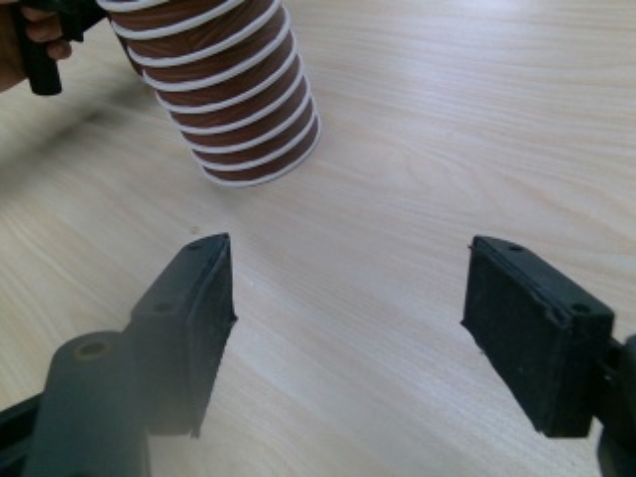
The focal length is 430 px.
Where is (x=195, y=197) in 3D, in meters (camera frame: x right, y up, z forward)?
(-0.079, 0.026, 0.277)

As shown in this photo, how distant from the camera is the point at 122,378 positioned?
0.060m

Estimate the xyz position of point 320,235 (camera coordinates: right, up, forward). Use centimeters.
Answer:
(0.1, 0.2, 23.1)

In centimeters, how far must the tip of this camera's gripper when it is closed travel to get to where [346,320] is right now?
8.9

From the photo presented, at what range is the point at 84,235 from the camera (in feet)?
0.926

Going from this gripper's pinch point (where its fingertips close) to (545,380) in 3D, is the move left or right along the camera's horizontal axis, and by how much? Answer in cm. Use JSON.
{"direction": "right", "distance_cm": 3.3}

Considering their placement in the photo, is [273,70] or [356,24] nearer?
[273,70]

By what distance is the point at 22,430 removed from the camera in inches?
2.42

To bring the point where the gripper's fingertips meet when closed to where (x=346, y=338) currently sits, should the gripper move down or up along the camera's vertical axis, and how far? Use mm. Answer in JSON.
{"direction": "down", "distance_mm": 36}

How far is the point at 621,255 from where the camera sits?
183 millimetres

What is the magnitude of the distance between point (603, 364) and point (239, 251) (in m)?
0.192

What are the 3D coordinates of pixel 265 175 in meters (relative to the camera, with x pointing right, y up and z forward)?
(-0.033, 0.038, 0.265)

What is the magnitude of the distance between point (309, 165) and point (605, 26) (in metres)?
0.210

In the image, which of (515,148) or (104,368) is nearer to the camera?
(104,368)

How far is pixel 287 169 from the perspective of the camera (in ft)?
0.875

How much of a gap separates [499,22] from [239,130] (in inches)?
8.28

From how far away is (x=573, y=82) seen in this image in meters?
0.254

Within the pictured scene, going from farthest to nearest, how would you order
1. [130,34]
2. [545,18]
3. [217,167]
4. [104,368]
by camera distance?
[545,18] → [217,167] → [130,34] → [104,368]

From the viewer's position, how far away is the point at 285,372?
18.9 cm

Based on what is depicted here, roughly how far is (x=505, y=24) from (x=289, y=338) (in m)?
0.268

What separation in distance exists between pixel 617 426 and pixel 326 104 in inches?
10.56

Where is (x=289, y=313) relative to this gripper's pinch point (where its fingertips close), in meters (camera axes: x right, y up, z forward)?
(-0.021, -0.027, 0.094)

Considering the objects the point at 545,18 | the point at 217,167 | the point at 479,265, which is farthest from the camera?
the point at 545,18

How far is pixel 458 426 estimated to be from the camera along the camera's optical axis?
0.159 meters

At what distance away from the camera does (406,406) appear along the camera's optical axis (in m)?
0.168

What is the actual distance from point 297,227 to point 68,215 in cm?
17.6

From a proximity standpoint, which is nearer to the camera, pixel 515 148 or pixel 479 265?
pixel 479 265
